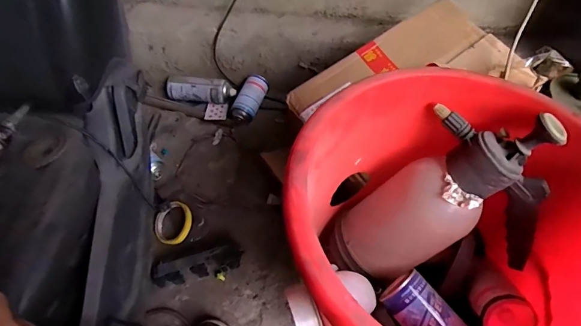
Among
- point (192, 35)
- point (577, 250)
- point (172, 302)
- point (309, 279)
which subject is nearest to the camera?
point (309, 279)

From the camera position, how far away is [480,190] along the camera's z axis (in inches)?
19.50

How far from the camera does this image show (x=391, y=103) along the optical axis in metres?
0.499

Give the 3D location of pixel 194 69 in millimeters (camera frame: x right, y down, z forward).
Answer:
(-286, -279, 1190)

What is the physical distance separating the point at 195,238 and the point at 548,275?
68.9 centimetres

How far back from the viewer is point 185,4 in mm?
1082

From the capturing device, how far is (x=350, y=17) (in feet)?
3.475

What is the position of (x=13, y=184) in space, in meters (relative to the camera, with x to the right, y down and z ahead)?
(-0.437, 0.034, 0.628)

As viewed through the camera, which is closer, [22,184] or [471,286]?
[471,286]

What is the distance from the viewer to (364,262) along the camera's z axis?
1.951 ft

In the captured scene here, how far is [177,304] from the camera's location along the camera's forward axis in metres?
0.841

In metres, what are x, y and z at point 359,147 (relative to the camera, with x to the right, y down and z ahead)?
(0.095, -0.021, 0.550)

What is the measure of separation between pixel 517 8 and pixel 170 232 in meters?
0.992

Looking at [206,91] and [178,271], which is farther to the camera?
[206,91]

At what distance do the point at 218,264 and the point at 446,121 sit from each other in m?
0.576

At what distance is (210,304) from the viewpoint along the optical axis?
840mm

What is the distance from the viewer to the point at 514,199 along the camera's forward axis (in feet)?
1.666

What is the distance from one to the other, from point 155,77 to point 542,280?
1129mm

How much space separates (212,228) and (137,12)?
607mm

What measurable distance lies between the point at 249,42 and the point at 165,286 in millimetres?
668

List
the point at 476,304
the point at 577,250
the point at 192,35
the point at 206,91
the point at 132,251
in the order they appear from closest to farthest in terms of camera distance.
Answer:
the point at 577,250, the point at 476,304, the point at 132,251, the point at 192,35, the point at 206,91

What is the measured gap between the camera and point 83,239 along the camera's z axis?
0.679 m

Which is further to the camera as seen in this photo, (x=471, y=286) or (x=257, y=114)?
(x=257, y=114)
